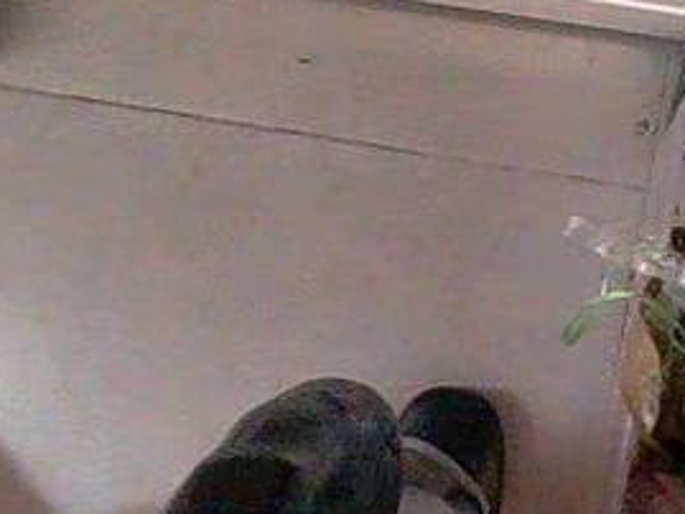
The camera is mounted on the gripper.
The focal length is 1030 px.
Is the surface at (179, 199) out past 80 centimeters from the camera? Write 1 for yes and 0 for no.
0
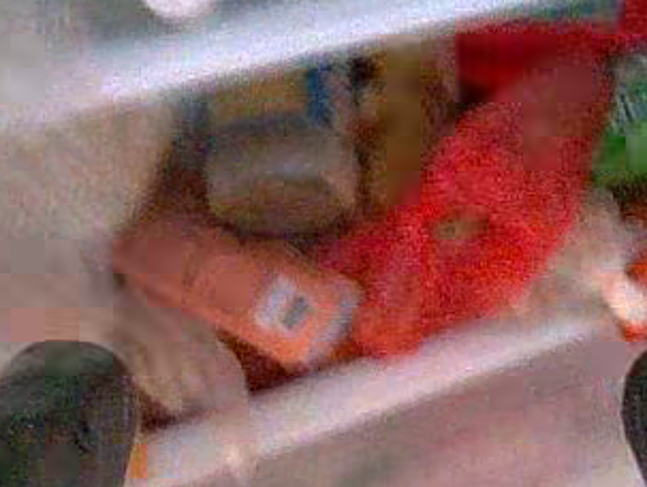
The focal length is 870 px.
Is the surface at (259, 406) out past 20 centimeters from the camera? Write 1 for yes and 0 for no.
1
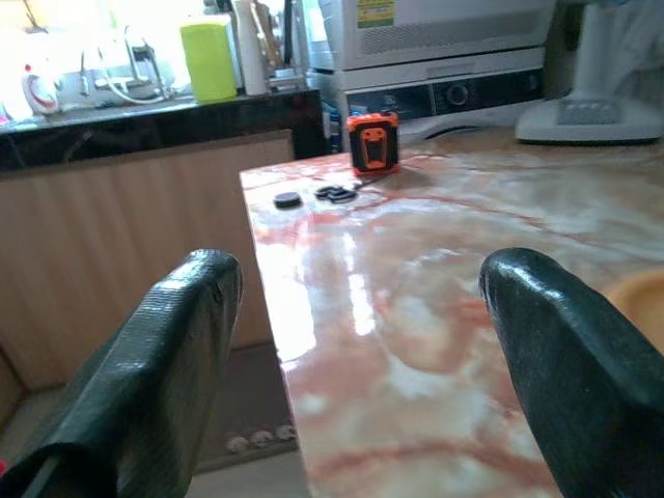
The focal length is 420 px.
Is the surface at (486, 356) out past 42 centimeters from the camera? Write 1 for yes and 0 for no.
0
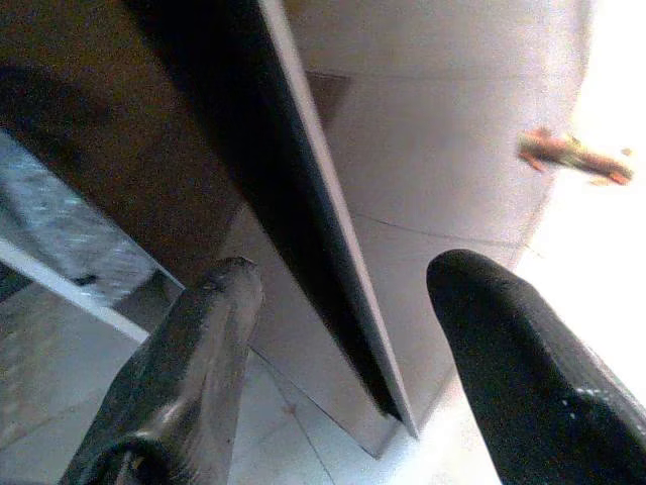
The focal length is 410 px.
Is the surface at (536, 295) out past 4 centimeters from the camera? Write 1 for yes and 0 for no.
1
